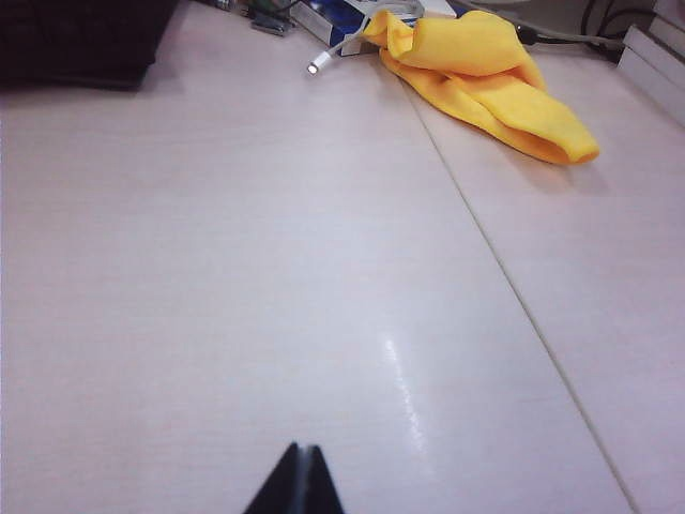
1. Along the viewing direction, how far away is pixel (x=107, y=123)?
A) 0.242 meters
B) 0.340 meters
B) 0.340 meters
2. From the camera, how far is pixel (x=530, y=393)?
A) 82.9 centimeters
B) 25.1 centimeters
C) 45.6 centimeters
B) 25.1 centimeters
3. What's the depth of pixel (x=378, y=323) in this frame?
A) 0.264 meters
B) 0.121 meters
A) 0.264 meters
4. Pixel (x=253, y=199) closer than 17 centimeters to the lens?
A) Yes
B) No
B) No
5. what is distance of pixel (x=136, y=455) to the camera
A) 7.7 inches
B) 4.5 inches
A) 7.7 inches
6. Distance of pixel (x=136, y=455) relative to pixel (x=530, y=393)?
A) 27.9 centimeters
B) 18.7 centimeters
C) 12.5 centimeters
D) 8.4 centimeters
B) 18.7 centimeters
